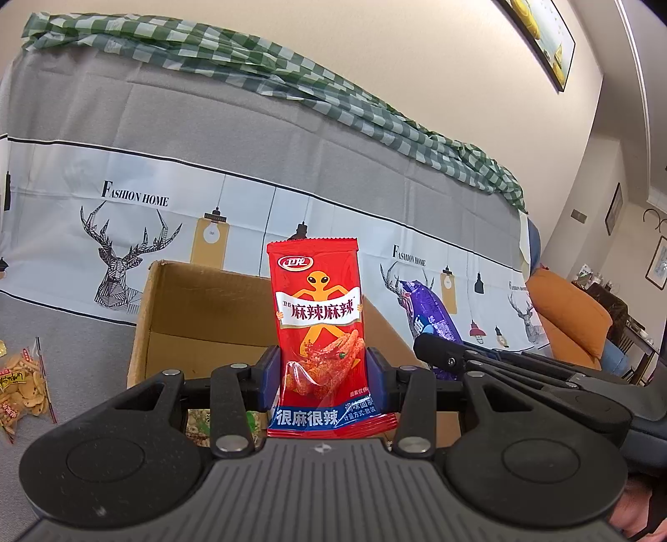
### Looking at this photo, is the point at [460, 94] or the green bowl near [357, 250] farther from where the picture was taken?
I don't see any green bowl in this image.

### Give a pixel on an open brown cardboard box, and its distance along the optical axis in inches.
[200, 317], 13.8 inches

